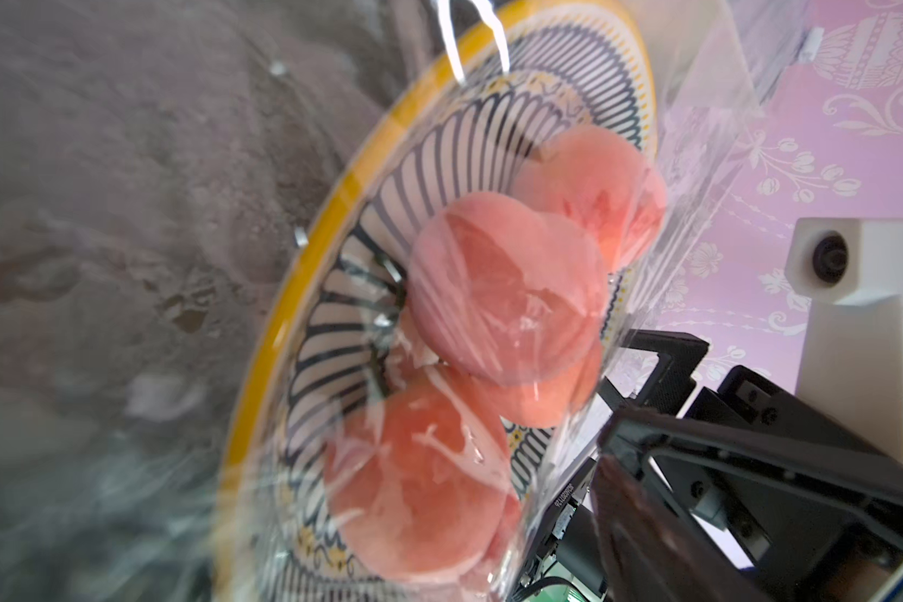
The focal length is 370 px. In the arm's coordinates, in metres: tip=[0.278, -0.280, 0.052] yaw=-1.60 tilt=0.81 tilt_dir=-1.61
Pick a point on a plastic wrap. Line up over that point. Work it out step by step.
Plastic wrap: at (153, 100)
Going straight down, the gripper lands at: (347, 395)
Offset right in the image ≈ -0.028 m
Offset up in the image ≈ 0.084 m
Image right, in the arm's axes = (cos(yaw), sin(yaw)) = (cos(-1.60), sin(-1.60)) = (-0.029, -1.000)
Image up, in the arm's axes = (-sin(yaw), cos(yaw)) = (1.000, -0.029)
Move = offset right × image right + offset up × image up = -0.028 × (-0.029, -1.000) + 0.084 × (1.000, -0.029) = (0.085, 0.026) m
Goal = tip + move = (0.278, -0.280) + (0.085, 0.026) = (0.363, -0.254) m
Length of the move = √(0.085² + 0.026²) = 0.089 m
Already lined up (within 0.02 m)? 0.089 ≥ 0.02, so no
